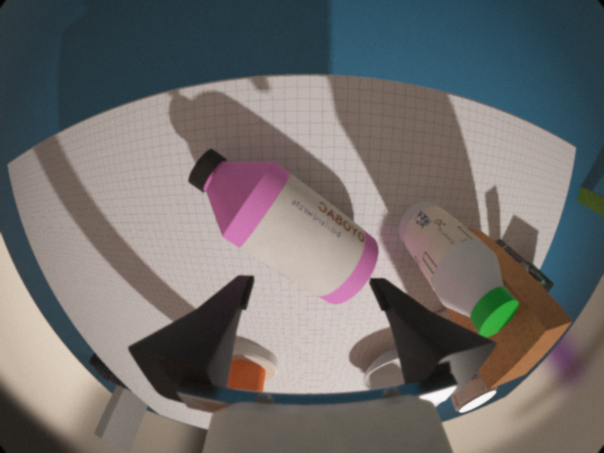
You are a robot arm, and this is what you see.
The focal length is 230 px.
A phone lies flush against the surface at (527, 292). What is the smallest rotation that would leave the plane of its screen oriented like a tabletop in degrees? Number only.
90
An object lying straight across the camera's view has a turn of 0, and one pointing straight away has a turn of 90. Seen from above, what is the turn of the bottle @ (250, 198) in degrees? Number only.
37
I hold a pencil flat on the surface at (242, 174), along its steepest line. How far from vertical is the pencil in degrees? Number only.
31
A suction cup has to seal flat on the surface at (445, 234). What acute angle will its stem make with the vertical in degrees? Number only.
90
